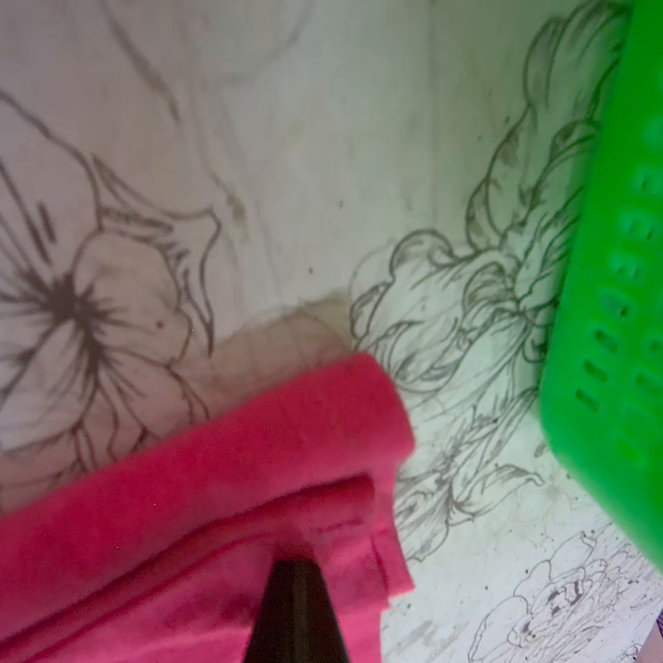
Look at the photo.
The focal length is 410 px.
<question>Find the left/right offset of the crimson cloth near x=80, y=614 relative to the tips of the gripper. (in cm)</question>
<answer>left: 3.9cm</answer>
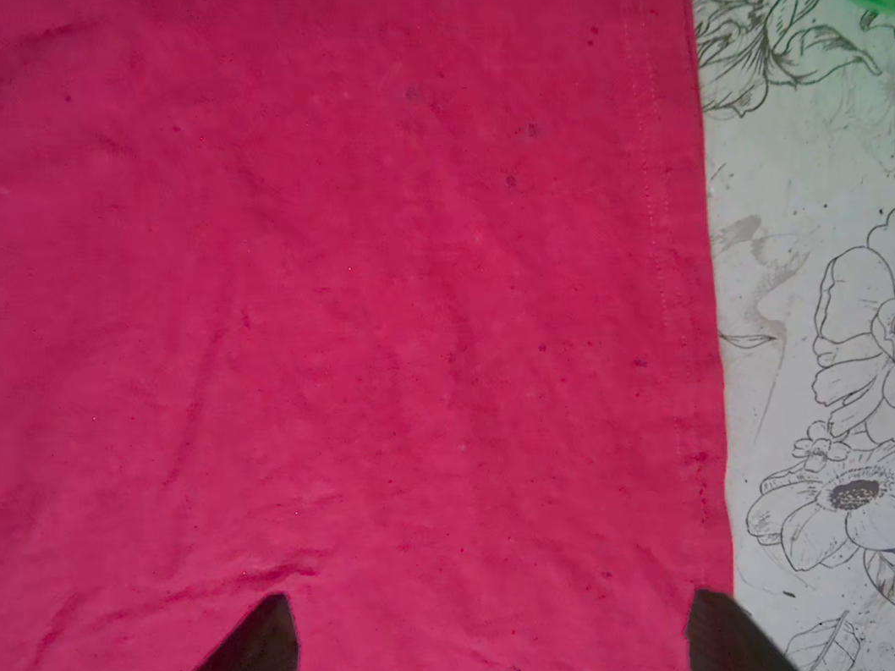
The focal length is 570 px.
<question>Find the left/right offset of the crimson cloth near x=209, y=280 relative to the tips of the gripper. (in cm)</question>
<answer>left: 10.9cm</answer>
